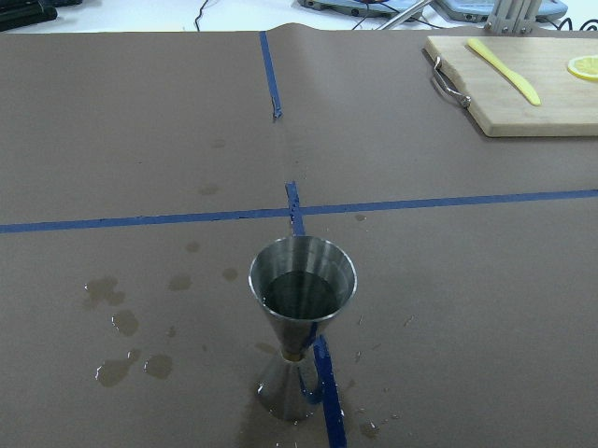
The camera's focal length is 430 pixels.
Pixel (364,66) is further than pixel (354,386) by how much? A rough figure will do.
32 cm
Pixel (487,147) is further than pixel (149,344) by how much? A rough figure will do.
18 cm
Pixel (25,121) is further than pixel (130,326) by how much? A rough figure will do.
17 cm
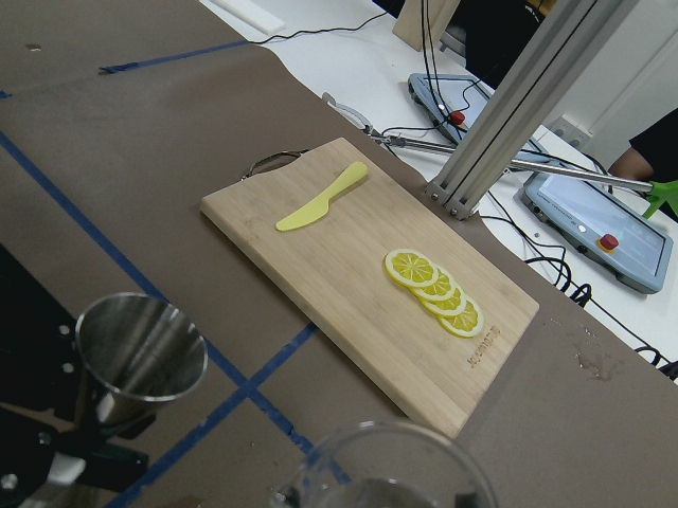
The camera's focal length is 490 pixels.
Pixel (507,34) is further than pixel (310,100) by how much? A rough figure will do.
66 cm
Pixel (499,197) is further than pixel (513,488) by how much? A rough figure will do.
50 cm
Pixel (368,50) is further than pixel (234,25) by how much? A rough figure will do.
15 cm
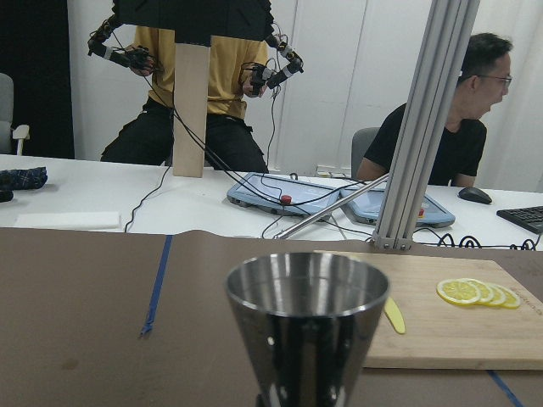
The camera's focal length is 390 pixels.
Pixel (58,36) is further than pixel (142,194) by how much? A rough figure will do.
96 cm
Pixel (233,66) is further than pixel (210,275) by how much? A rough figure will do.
104 cm
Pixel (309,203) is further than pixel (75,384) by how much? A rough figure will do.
69 cm
